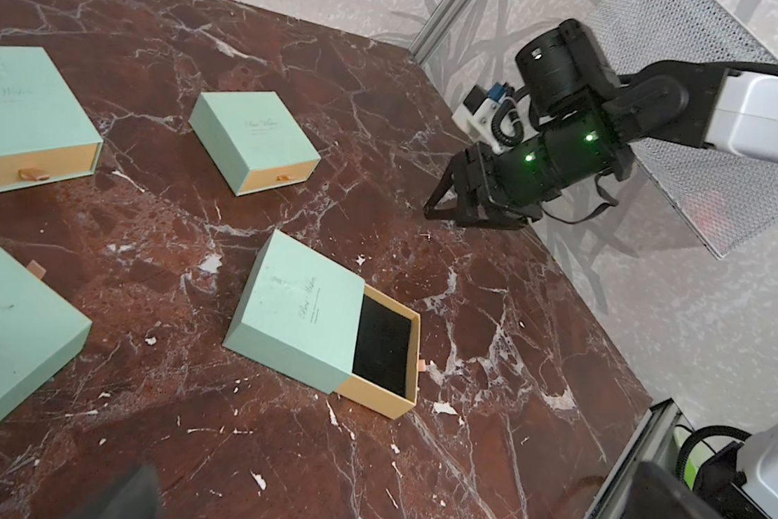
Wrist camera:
Input: Ignoring left-right and up-down, how far ahead of the fingers along the gripper's axis is the mint-green drawer-style jewelry box at (256, 143), in m? Reply in plain English.
Output: The mint-green drawer-style jewelry box at (256, 143) lies ahead of the gripper tips, along the gripper axis, by 0.364m.
Input: Where does the mint-green drawer-style jewelry box at (256, 143) sit laterally compared with the fingertips, in m? Reply in plain English.
Output: Measured sideways from the fingers, the position of the mint-green drawer-style jewelry box at (256, 143) is 0.126m to the left.
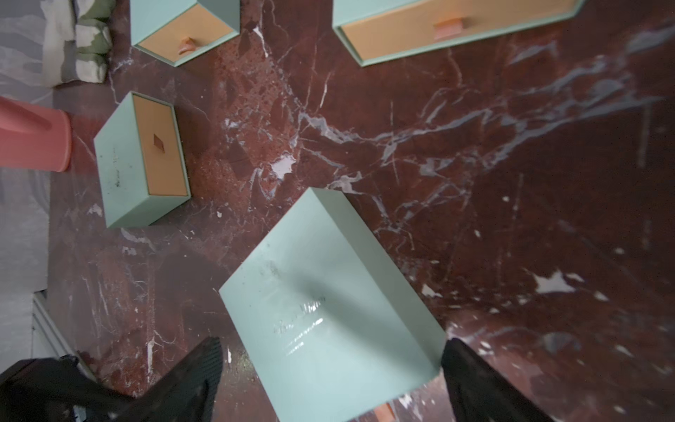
Input: Ignoring left-right and up-down, how far ahead of the fingers along the gripper's axis is the drawer at (162, 160), in m? Reply in plain English.
Output: The drawer at (162, 160) lies ahead of the gripper tips, along the gripper axis, by 0.144m.
Input: Where does the drawer at (162, 160) sit laterally compared with the fingertips, in m? Reply in plain English.
Output: Measured sideways from the fingers, the position of the drawer at (162, 160) is 0.150m to the left.
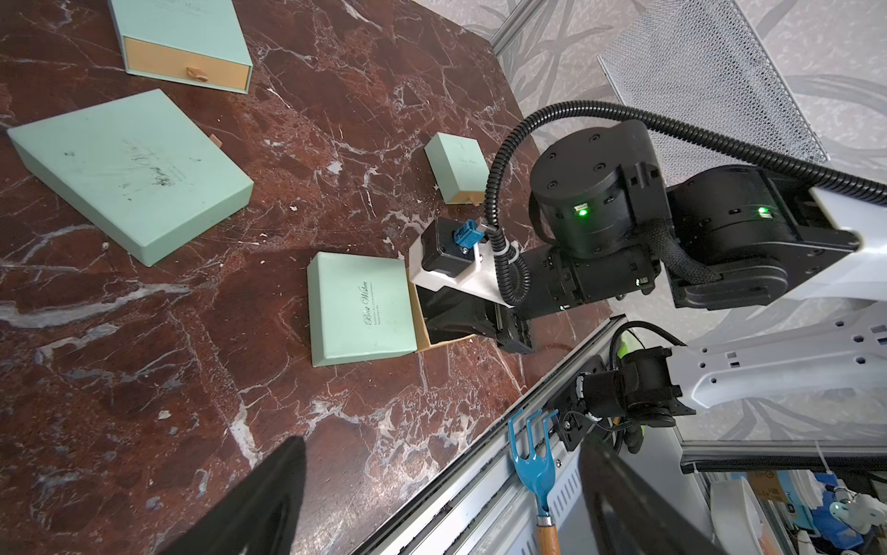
Input: Ignoring left-right and up-down, how far ahead of the fingers along the gripper's axis is the tan drawer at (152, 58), in m? Reply in plain English.
Output: The tan drawer lies ahead of the gripper tips, along the gripper axis, by 0.249m.
Input: Where does the tan drawer sit laterally compared with the fingertips, in m? Reply in plain English.
Output: Measured sideways from the fingers, the position of the tan drawer is 0.243m to the left.
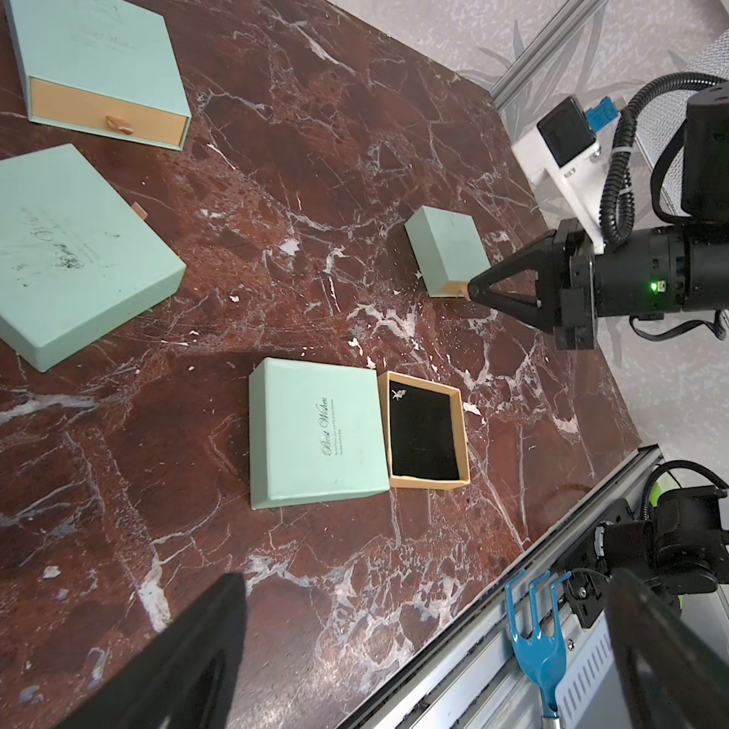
Input: Ignoring left-right and up-down, how far ahead of the fingers along the gripper's axis is the box at (20, 231), in m? Reply in plain English.
Output: The box at (20, 231) lies ahead of the gripper tips, along the gripper axis, by 0.161m.
Input: Where does the box at (20, 231) sit laterally compared with the fingertips, in m? Reply in plain English.
Output: Measured sideways from the fingers, the position of the box at (20, 231) is 0.215m to the left.
